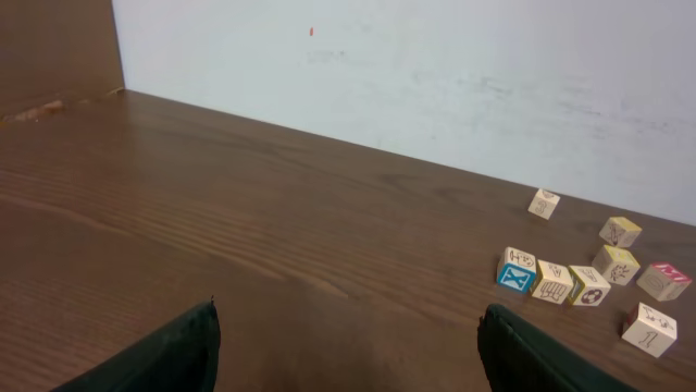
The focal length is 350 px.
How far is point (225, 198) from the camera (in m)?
0.424
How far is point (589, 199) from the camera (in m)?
0.583
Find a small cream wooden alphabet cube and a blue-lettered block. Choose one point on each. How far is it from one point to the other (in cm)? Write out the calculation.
Small cream wooden alphabet cube: at (620, 232), depth ≈ 46.6 cm
Blue-lettered block: at (516, 266), depth ≈ 35.7 cm
Difference across the image ≈ 19.3 cm
Depth difference = 46.6 − 35.7 = 10.9 cm
Total distance = √(difference across the image² + depth difference²) = √(19.3² + 10.9²) = 22.2 cm
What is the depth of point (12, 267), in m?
0.292
